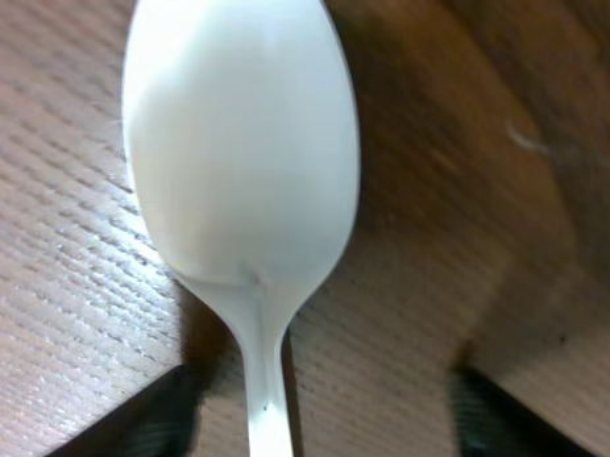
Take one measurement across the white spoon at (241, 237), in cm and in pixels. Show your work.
True size: about 3.5 cm
Opposite edges: (152, 237), (348, 237)
Apparent size = 348 - 152 = 196 px
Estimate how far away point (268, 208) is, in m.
0.072
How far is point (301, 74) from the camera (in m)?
0.062
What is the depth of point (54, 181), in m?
0.075
